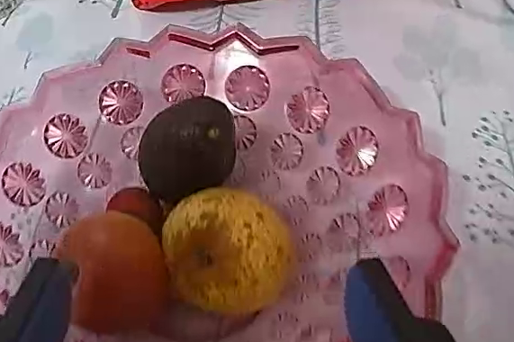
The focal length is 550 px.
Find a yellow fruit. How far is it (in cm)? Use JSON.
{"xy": [228, 249], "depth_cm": 26.7}
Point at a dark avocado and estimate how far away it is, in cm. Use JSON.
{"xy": [187, 143], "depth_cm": 29.2}
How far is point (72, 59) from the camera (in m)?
0.461
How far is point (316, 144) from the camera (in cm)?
33.4
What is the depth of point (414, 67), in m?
0.407
